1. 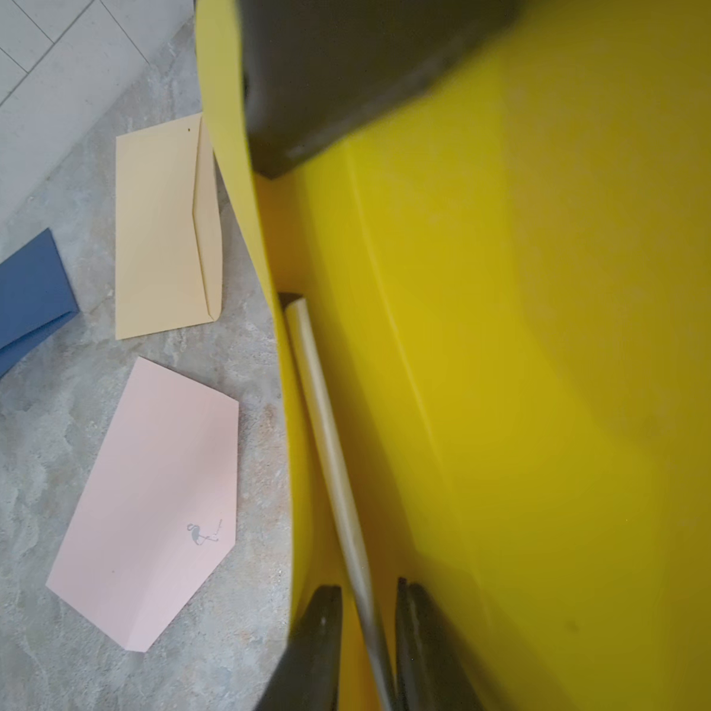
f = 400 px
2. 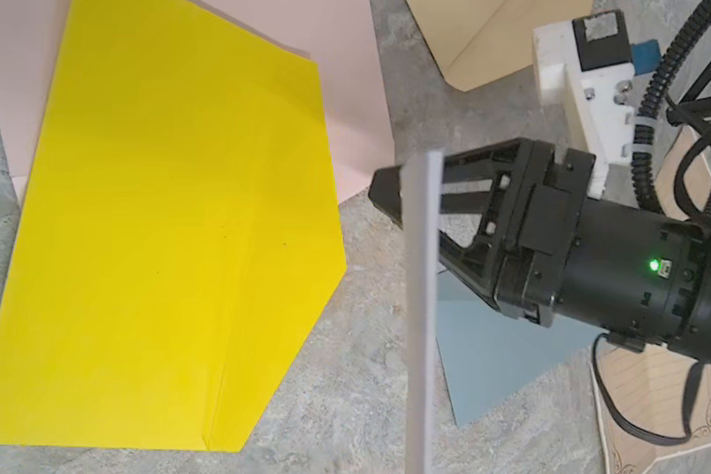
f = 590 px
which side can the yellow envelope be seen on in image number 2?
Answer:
left
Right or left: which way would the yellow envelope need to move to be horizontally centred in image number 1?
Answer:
right
